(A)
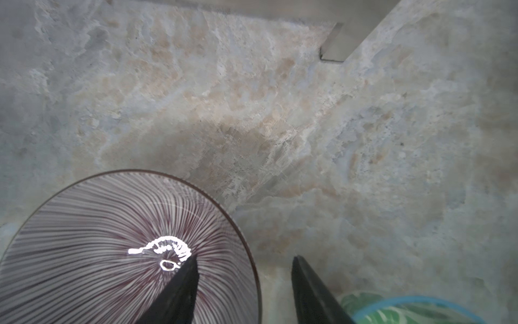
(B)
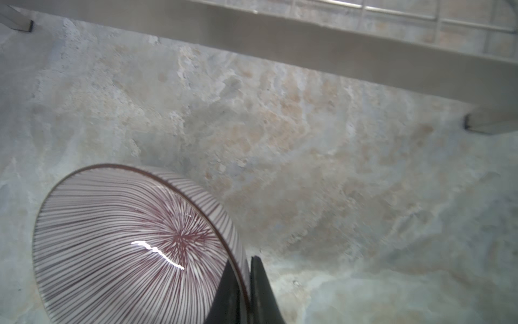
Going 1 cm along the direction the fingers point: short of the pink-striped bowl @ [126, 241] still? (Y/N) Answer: Y
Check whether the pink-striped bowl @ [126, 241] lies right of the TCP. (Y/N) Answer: N
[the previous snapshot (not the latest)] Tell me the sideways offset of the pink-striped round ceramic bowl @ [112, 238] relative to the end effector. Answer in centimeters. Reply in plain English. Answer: Best guess: 7.3 cm left.
